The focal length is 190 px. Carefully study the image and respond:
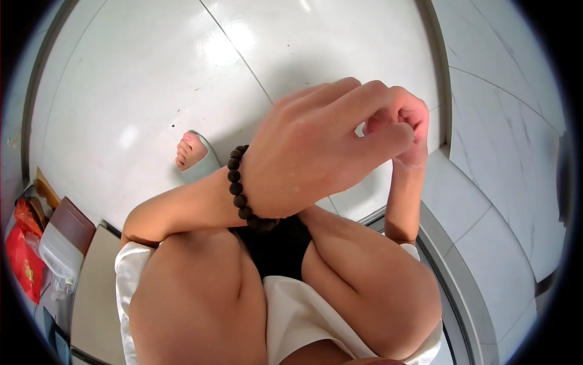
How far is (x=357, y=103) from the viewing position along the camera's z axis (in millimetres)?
91

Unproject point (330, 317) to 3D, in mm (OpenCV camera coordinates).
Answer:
(47, 142, 150)

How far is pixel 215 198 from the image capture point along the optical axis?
159mm

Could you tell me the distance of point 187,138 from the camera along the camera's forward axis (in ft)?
1.251

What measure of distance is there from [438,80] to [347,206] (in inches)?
24.98

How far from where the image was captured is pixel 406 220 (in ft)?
0.983

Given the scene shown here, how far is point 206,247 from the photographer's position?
193mm

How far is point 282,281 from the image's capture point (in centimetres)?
17.7

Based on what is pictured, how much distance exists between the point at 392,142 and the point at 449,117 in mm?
711

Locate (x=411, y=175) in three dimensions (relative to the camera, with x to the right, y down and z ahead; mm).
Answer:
(185, -5, 228)

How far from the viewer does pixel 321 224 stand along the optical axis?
351 mm

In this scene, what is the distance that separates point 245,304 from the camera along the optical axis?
142 mm

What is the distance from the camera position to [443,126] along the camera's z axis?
50.0cm

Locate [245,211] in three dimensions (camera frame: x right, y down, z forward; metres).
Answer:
(-0.029, 0.024, 0.135)

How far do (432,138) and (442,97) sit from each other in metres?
0.172
